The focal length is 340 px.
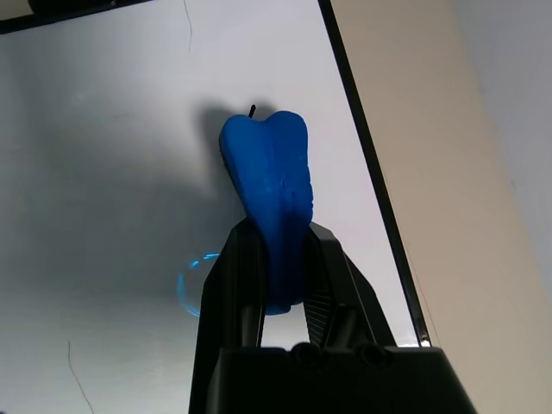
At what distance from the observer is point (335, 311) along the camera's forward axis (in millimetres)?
84

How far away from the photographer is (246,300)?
0.274ft

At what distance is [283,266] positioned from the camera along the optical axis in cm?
11.7

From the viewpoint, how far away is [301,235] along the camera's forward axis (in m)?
0.119

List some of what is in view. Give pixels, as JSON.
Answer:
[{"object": "eraser", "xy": [269, 185]}]

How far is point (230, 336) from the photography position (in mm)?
74

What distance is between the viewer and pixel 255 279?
0.090 metres

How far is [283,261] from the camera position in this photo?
11.7cm

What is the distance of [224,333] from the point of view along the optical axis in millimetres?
75
